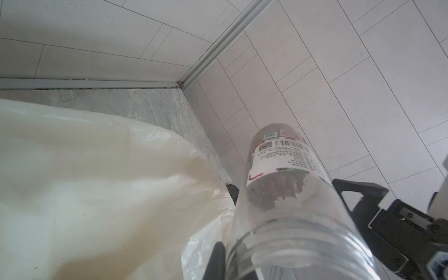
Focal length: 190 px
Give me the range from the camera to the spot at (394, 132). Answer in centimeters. 52.1 cm.
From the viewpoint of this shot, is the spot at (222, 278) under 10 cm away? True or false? True.
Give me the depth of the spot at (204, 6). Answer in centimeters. 49.0 cm.
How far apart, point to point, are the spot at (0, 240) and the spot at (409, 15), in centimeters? 77.3 cm.
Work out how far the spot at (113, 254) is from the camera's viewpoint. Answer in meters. 0.242 m.
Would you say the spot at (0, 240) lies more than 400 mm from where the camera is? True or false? False.
